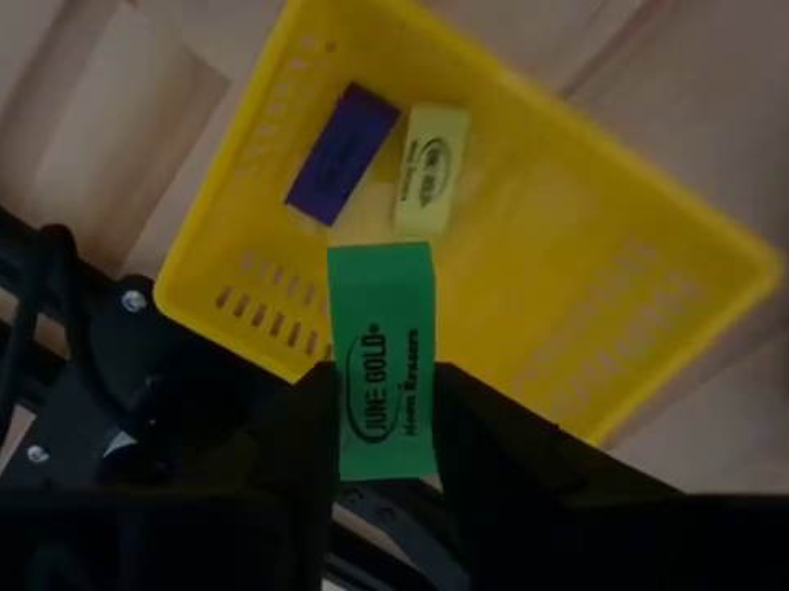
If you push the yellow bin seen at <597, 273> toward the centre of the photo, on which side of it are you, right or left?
right

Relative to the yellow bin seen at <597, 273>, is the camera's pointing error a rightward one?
no

